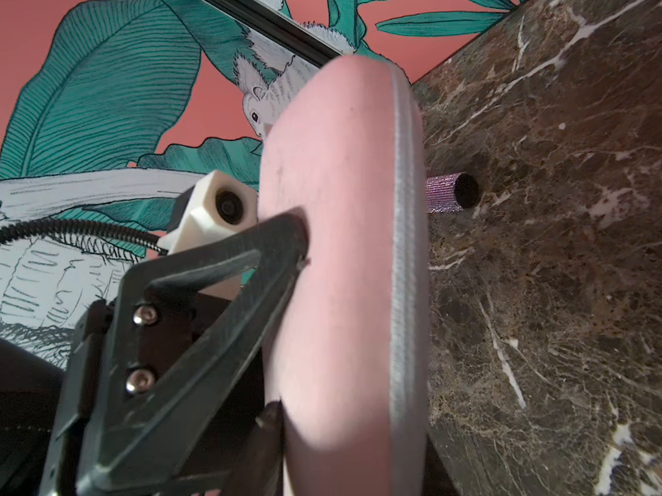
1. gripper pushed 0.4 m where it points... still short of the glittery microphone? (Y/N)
N.
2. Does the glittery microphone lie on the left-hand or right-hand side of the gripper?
right
